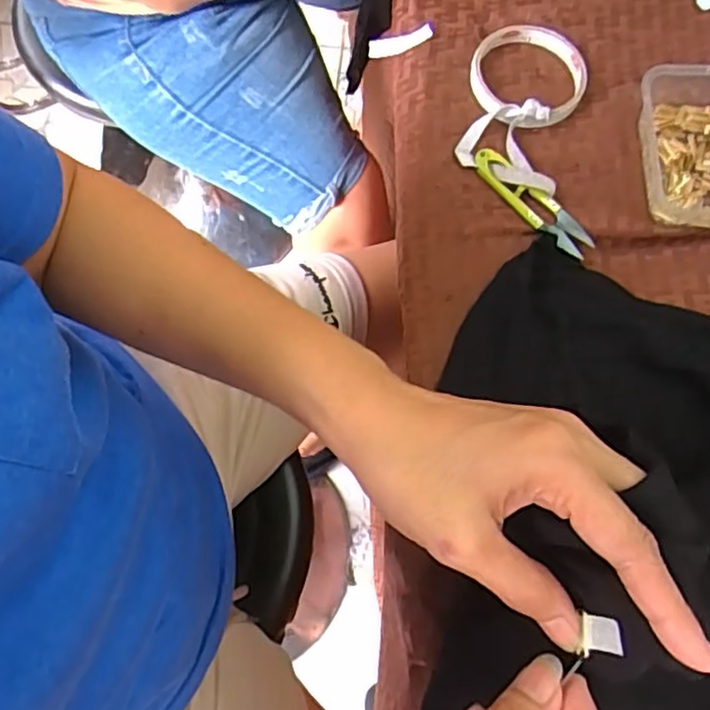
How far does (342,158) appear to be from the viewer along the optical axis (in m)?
0.673

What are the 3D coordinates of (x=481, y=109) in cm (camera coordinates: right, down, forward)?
(9.3, -18.1, 46.3)

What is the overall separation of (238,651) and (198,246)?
335mm

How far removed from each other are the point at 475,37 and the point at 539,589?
0.415m

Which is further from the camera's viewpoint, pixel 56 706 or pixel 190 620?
pixel 190 620

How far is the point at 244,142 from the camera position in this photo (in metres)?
0.653

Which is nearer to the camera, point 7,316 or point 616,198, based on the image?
point 7,316

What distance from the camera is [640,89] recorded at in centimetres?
46.9

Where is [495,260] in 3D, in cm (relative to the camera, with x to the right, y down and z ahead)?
(9.6, -6.4, 42.6)

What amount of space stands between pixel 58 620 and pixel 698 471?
1.174ft

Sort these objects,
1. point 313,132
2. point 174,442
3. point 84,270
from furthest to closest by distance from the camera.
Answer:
point 313,132 → point 174,442 → point 84,270

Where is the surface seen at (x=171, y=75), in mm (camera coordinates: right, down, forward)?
(-183, -278, 621)

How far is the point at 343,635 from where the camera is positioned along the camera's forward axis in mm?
963

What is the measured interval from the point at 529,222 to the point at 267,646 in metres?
0.389

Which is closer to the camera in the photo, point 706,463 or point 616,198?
point 706,463

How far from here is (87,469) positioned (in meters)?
0.287

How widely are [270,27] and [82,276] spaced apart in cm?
44.4

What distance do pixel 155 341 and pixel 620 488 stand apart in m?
0.232

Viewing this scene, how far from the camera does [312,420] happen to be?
0.265 meters

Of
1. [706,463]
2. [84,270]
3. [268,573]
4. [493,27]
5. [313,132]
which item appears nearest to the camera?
[84,270]

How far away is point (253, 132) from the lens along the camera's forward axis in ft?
2.129

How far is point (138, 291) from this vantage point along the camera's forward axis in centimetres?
30.3

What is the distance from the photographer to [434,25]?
485mm
